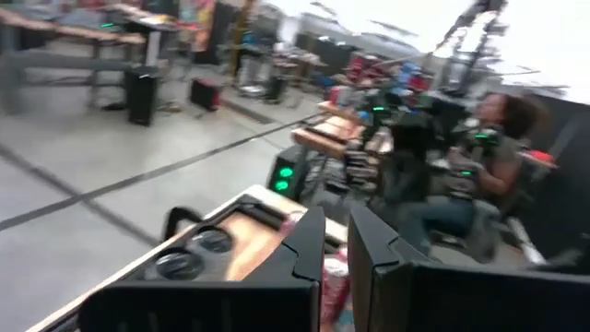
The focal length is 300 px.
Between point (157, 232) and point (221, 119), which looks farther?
point (221, 119)

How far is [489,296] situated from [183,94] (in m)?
5.32

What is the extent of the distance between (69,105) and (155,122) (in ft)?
2.94

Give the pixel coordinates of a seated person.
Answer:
(483, 175)

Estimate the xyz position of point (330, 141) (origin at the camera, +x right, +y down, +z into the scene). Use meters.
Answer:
(0.212, -0.169, 1.880)

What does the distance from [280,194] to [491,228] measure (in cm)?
137.4

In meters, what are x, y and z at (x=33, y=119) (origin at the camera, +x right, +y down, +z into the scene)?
(-2.484, -0.463, 2.785)

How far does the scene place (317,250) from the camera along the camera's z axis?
0.231ft

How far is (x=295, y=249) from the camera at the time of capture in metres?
0.07

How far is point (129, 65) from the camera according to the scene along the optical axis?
3471mm

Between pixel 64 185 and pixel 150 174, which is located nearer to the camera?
pixel 64 185

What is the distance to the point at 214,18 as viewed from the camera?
525.8 cm

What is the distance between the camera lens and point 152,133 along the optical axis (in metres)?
3.32

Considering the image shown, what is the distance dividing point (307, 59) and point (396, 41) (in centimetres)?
149.5

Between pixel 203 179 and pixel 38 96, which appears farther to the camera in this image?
pixel 38 96

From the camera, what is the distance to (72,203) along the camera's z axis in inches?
75.41

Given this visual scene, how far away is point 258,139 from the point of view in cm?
410.0

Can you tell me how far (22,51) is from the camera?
267.5 cm
